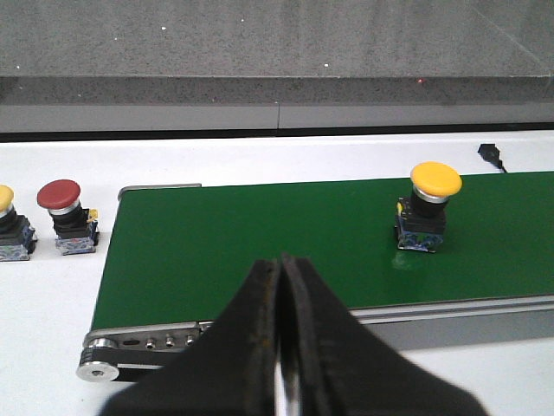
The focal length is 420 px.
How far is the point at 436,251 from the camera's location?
37.3 centimetres

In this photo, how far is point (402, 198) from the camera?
37.8 centimetres

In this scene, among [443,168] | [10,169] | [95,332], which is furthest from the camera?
[10,169]

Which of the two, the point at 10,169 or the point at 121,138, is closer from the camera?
the point at 10,169

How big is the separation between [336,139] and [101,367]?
43.1cm

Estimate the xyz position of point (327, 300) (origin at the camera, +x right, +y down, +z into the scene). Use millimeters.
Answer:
(11, 24, 90)

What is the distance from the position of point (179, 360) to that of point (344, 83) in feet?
1.74

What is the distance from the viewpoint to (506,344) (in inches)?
15.20

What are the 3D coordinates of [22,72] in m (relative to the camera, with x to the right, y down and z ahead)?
(-0.313, -0.142, 0.523)

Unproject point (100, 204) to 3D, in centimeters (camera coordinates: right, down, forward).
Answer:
(-20.6, 1.9, 49.7)

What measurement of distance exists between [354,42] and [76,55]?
15.26 inches

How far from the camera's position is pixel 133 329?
305mm

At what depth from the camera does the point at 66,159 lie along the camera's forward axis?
55.6 cm

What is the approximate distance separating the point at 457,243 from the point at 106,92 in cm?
44.7

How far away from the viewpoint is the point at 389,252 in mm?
371

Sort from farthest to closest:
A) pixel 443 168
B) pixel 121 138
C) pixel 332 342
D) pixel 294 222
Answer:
pixel 121 138 > pixel 294 222 > pixel 443 168 > pixel 332 342

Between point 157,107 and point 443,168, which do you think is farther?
point 157,107

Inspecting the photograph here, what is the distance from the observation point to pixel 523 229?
0.40 metres

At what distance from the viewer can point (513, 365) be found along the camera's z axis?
371 millimetres

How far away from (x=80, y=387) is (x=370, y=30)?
23.89 inches

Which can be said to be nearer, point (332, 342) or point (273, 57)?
point (332, 342)

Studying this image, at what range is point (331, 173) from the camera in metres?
0.56

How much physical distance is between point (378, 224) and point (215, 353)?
341 millimetres
